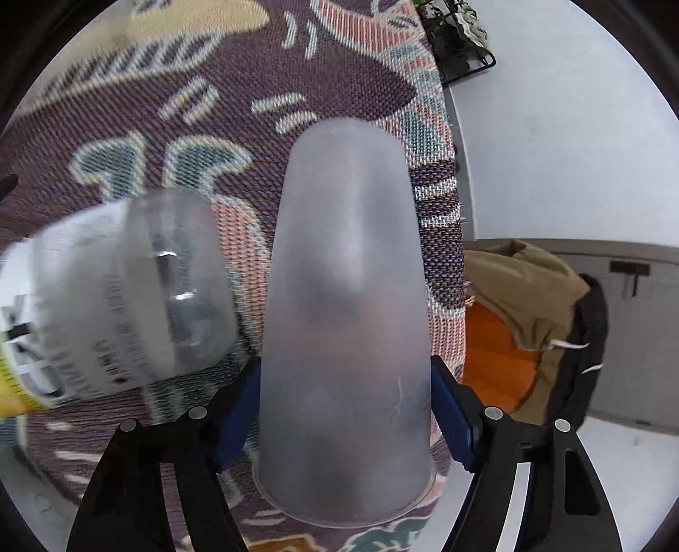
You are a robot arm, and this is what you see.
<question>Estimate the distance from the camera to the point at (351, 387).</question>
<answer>8.1 cm</answer>
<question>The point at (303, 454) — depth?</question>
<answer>7.6 cm</answer>
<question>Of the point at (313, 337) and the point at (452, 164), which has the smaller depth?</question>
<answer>The point at (313, 337)</answer>
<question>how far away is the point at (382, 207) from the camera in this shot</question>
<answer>9.4 cm</answer>
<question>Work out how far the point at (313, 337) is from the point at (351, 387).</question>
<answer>2.1 cm</answer>
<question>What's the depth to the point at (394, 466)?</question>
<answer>7.7 cm</answer>
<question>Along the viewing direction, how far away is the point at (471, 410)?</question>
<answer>7.4 cm</answer>
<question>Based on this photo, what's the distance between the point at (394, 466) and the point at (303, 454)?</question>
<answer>3.3 cm</answer>
